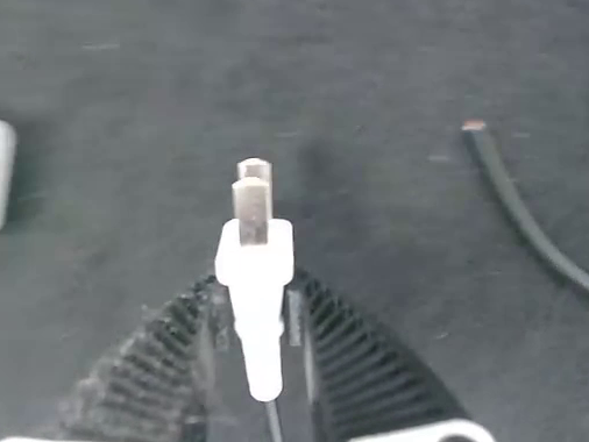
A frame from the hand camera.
Question: The spot at pixel (44, 328) is how far from the camera?
Answer: 14.2 centimeters.

Question: Is the spot at pixel (543, 415) set back farther from the camera than the spot at pixel (501, 158)? Answer yes or no.
Answer: Yes.

Question: Is the camera closer to the spot at pixel (398, 230) than to the spot at pixel (196, 326)? Answer yes or no.
Answer: No.

Question: Report the depth value at the spot at pixel (447, 40).
Answer: 12.4 centimeters.

Question: Is distance camera to the spot at pixel (441, 173) smaller than 6 centimeters? Answer yes or no.
Answer: No.

